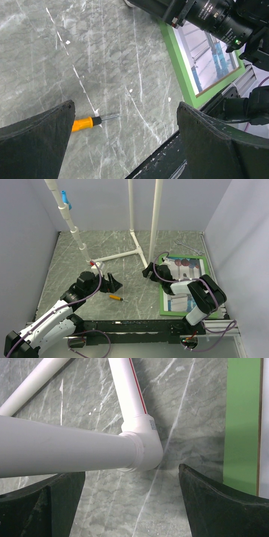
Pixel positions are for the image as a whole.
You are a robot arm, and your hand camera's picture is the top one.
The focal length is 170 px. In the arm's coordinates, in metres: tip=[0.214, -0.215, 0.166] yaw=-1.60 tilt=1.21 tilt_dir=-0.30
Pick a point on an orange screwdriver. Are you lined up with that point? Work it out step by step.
Orange screwdriver: pixel (85, 123)
Where the gripper would land if lowered straight down: (71, 113)
Gap right in the picture ≈ 0.016 m
Gap up in the picture ≈ -0.016 m
Picture right, in the arm's axes = (cos(yaw), sin(yaw)) = (cos(-1.60), sin(-1.60)) = (-0.029, -1.000)
Picture up, in the arm's axes = (-sin(yaw), cos(yaw)) = (1.000, -0.029)
Move = gap right * picture right + gap up * picture up = 0.016 * (-0.029, -1.000) + (-0.016) * (1.000, -0.029) = (-0.016, -0.016) m
Target = tip + move = (0.214, -0.215) + (-0.016, -0.016) = (0.198, -0.231) m
Distance to move = sqrt((-0.016)^2 + (-0.016)^2) = 0.023 m
Lined up (within 0.02 m)? 0.023 >= 0.02, so no
